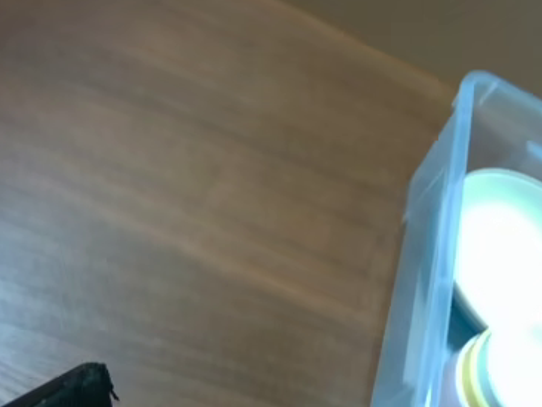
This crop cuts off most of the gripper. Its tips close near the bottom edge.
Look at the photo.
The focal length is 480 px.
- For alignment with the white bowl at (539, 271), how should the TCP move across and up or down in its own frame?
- 0.192 m to the right, then 0.182 m down
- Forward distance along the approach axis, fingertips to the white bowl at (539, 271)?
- 0.331 m
